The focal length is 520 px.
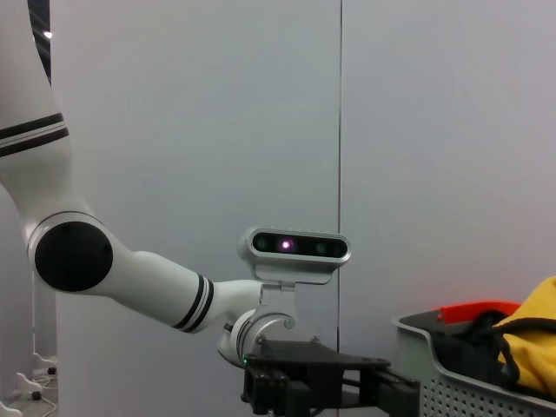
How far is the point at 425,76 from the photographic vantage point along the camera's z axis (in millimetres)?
737

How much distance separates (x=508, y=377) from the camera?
1.562ft

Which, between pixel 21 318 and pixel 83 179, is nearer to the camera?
pixel 83 179

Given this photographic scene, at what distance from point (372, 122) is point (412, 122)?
5.7 centimetres

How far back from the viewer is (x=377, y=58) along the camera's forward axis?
729 mm

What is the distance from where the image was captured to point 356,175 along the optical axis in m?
0.731

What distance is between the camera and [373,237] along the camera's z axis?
0.735 metres

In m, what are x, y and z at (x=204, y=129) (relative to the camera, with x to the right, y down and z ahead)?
(-0.108, -0.109, 0.718)

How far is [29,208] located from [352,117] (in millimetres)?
455

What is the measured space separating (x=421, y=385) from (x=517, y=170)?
37.0 centimetres

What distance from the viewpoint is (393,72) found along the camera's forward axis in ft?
2.400

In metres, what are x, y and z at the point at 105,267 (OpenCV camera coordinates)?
(-0.138, 0.044, 0.410)

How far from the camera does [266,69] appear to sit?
2.357ft

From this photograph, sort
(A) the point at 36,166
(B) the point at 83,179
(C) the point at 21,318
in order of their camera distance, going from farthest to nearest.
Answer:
(C) the point at 21,318, (B) the point at 83,179, (A) the point at 36,166

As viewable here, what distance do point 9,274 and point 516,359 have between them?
239.0cm

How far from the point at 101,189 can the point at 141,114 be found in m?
0.116

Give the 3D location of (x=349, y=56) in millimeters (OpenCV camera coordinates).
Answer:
(90, -211, 725)

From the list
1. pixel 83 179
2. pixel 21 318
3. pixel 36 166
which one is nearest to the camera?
pixel 36 166

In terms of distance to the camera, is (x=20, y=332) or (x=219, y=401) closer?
(x=219, y=401)

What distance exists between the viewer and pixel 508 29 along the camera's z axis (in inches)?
29.57

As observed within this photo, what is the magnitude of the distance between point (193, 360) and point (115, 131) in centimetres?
32.9

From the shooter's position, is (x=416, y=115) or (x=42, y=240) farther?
(x=416, y=115)

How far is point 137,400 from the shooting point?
0.720 metres
